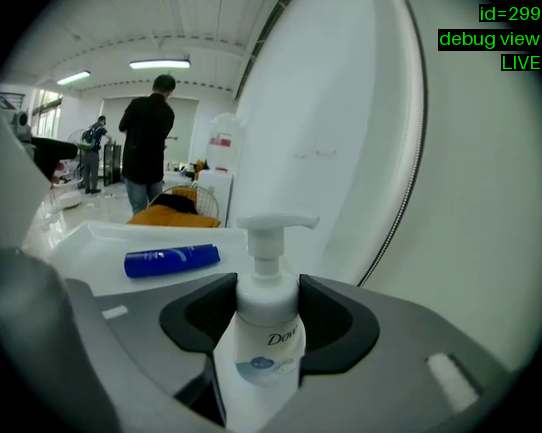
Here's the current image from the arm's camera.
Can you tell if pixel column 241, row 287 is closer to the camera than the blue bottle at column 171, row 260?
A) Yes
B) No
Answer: A
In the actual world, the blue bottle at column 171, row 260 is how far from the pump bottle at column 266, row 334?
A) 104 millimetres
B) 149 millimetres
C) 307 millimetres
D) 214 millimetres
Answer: D
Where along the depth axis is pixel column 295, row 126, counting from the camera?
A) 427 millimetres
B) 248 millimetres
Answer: B
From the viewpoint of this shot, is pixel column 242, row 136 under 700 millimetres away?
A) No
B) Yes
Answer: A
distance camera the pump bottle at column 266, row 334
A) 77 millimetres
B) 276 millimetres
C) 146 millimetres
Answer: A
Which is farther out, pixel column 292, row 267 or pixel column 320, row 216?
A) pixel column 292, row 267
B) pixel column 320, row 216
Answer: A
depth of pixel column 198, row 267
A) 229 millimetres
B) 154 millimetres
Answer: A
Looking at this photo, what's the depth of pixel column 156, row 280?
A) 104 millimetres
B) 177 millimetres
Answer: B
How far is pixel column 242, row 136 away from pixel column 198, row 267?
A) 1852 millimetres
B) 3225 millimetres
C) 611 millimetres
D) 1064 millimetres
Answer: D
